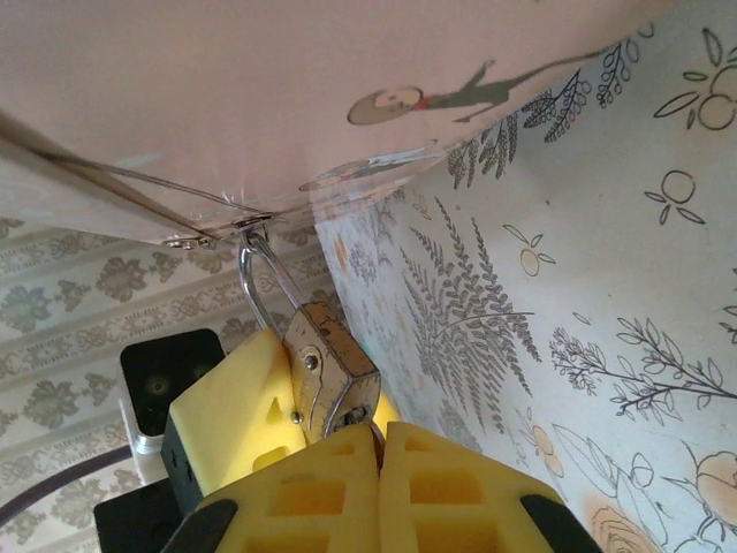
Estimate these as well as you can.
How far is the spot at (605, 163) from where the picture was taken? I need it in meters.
Maybe 0.085 meters.
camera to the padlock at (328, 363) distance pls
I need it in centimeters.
Somewhere near 9.7 centimeters.
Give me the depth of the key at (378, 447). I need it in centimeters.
It's about 7.9 centimeters away.
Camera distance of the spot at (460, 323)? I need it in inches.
The spot at (460, 323) sits about 7.5 inches away.
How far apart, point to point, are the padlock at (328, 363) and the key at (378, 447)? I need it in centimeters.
2.4 centimeters
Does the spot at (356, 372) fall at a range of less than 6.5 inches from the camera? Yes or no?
yes
